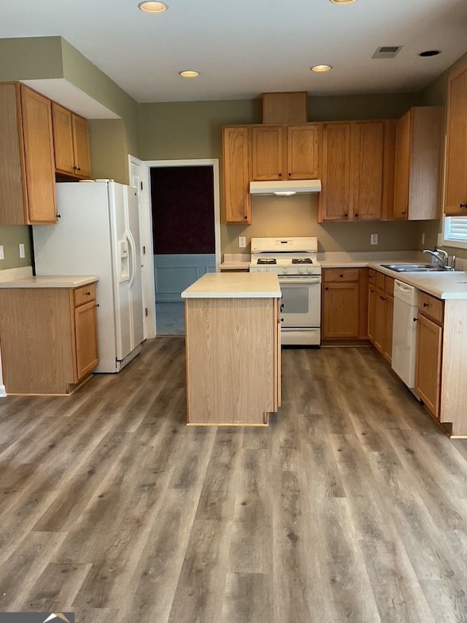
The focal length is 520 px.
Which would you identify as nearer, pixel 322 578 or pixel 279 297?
pixel 322 578

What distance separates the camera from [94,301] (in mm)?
4535

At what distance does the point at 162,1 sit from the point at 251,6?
55 centimetres

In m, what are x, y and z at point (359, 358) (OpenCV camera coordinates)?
(1.22, 0.45, 5.03)

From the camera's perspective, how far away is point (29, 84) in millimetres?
3709

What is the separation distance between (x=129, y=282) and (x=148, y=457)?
2.38 meters

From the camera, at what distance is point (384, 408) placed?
12.0ft

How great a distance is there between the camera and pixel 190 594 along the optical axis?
183 cm

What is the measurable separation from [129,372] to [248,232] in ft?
7.16

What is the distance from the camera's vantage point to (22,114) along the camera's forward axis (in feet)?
12.0

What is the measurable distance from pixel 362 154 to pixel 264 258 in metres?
1.48

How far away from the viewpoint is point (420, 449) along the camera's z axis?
2976 millimetres

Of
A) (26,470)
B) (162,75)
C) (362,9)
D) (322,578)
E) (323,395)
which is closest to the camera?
(322,578)

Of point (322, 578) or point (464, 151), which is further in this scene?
point (464, 151)

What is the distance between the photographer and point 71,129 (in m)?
4.62

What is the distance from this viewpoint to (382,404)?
12.3 ft

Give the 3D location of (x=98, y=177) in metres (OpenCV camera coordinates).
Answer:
(-1.36, -1.35, 5.19)

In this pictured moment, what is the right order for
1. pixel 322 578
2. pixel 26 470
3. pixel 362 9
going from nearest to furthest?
1. pixel 322 578
2. pixel 26 470
3. pixel 362 9

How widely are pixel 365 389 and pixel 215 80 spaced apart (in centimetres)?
314

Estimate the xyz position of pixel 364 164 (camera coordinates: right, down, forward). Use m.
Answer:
(1.36, -1.52, 5.37)

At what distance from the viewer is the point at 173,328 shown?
660 centimetres

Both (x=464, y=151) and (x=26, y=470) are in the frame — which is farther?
(x=464, y=151)

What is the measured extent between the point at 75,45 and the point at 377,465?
3516mm
